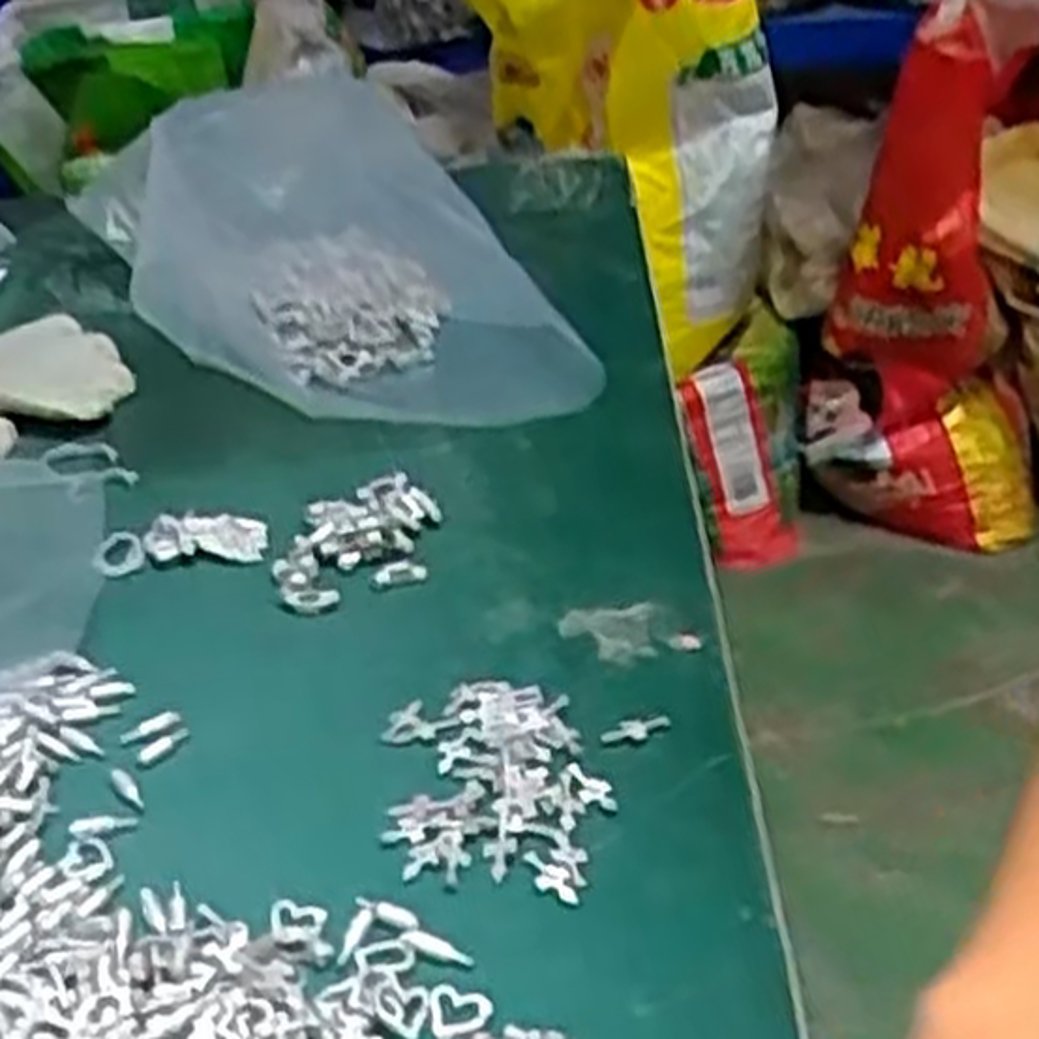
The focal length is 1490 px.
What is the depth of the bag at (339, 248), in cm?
71.7
